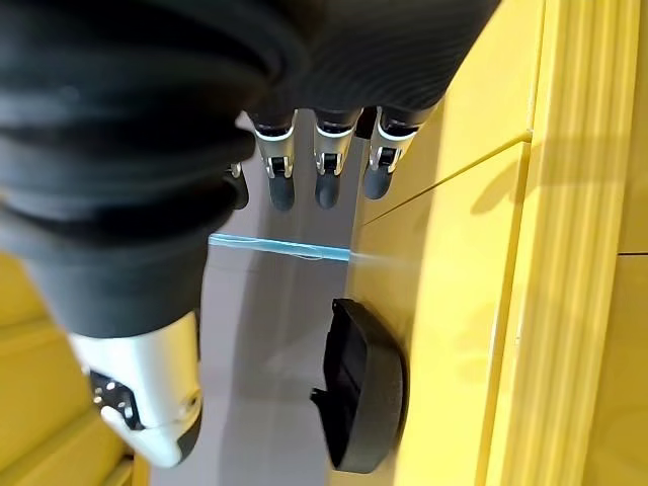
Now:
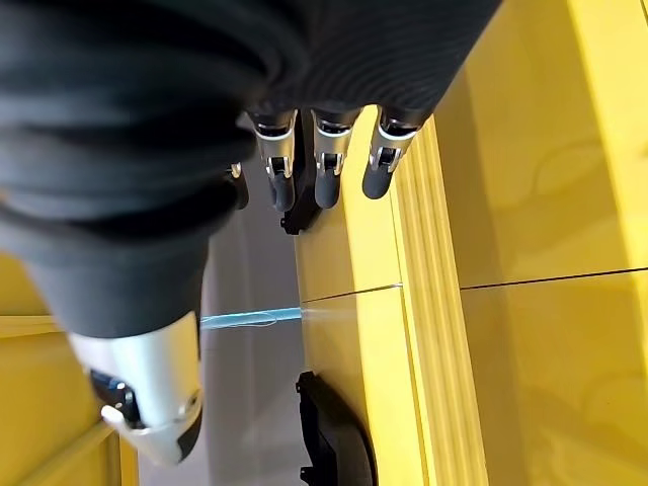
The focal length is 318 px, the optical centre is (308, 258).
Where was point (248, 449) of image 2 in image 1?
[272, 373]
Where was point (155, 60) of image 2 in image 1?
on the gripper
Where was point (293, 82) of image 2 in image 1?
on the gripper
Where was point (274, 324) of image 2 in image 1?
[320, 260]
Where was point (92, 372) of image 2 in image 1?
on the gripper
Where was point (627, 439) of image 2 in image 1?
out of view
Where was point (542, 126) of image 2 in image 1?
out of view
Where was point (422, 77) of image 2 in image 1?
on the gripper
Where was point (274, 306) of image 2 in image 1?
[322, 242]
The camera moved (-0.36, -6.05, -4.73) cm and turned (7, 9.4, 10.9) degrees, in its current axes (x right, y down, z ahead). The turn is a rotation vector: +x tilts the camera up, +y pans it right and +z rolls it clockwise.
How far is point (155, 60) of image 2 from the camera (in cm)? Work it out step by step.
Match in image 1: it moves with the camera, so can't triangulate
Estimated depth ≈ 4.0 cm
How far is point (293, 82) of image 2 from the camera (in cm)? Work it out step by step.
Match in image 1: it moves with the camera, so can't triangulate
Estimated depth ≈ 6.5 cm
